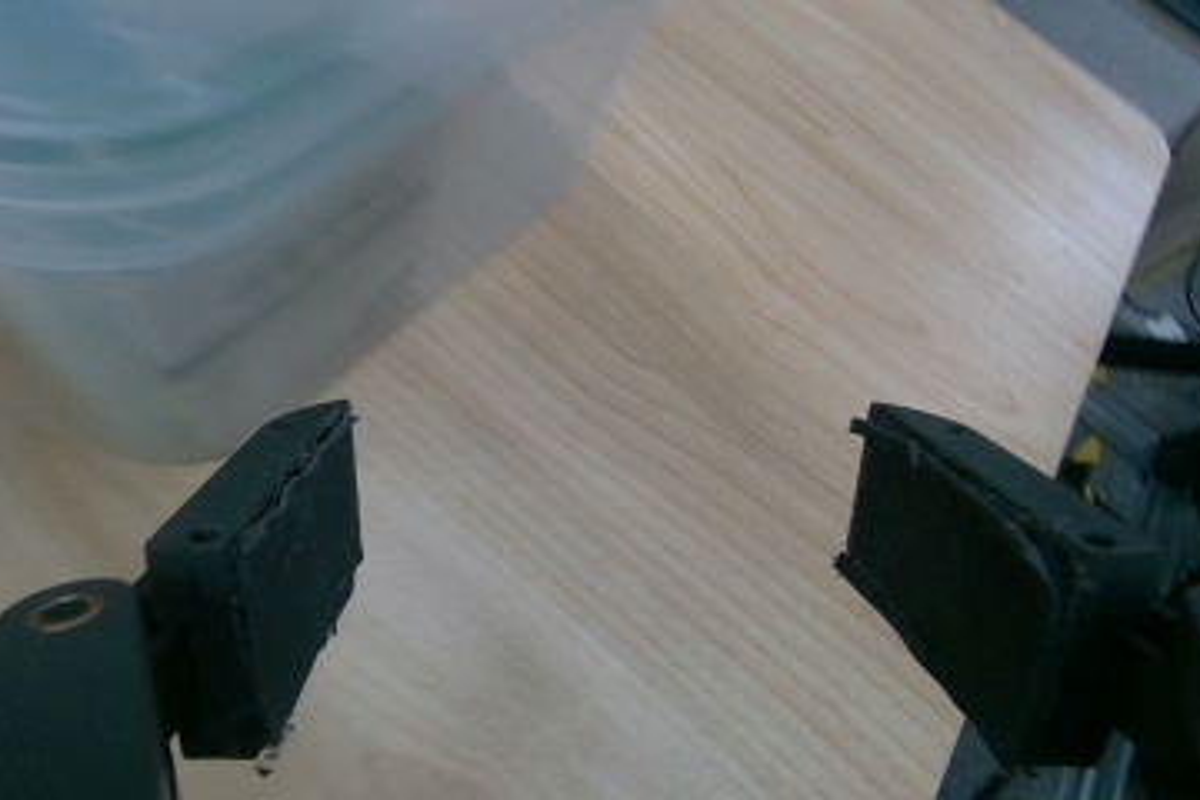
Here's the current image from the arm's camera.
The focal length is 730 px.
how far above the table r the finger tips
Approx. 8.1cm.
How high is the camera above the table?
Approx. 17.8cm.
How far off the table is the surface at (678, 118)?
Approx. 0.0cm.
